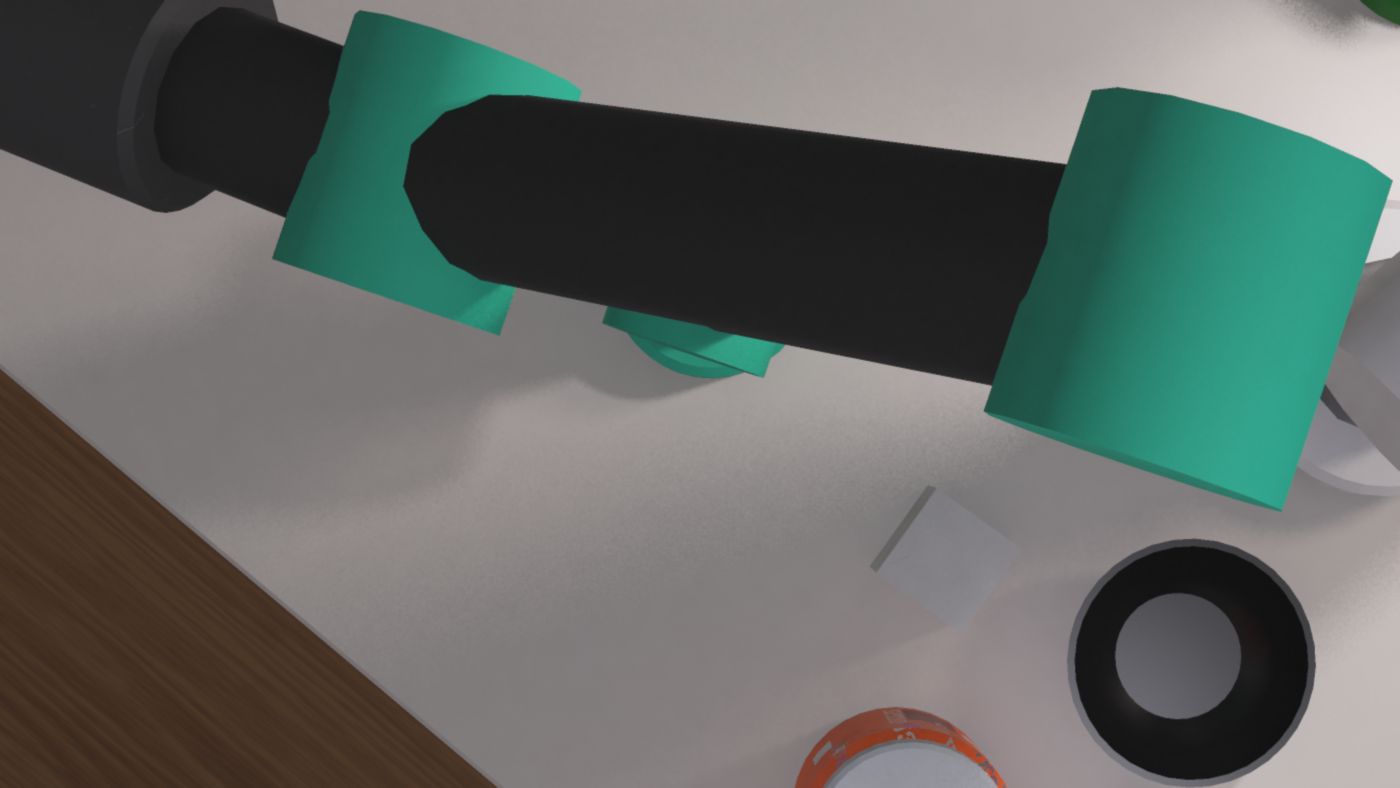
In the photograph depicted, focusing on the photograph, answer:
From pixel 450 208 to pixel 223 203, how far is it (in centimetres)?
46.4

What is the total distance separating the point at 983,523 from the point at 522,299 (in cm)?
21.2

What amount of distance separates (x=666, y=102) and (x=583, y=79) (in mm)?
36

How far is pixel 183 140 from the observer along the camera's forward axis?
0.688 m

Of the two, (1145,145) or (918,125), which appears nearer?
(1145,145)

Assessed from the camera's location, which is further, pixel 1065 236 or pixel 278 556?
pixel 278 556

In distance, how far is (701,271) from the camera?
1.926 feet

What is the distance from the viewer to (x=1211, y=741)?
1073 millimetres

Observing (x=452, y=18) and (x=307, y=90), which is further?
(x=452, y=18)

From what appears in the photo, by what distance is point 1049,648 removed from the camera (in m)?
1.086

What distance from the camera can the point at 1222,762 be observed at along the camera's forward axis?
3.482 ft

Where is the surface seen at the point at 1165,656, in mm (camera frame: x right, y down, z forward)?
(192, 109, 1082)

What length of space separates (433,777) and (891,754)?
37.40 inches

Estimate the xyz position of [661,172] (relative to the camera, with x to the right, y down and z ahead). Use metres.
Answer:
(-0.009, -0.051, 0.596)

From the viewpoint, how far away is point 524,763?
1.085 meters

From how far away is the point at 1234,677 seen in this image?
108.2 centimetres

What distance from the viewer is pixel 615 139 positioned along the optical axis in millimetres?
612

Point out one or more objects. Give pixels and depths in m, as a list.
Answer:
- bowl (1191,663): 1.082 m
